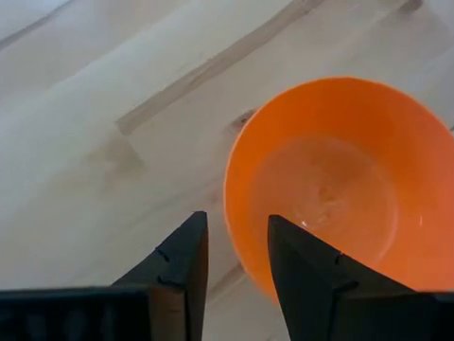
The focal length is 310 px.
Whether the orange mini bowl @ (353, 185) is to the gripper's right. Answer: yes
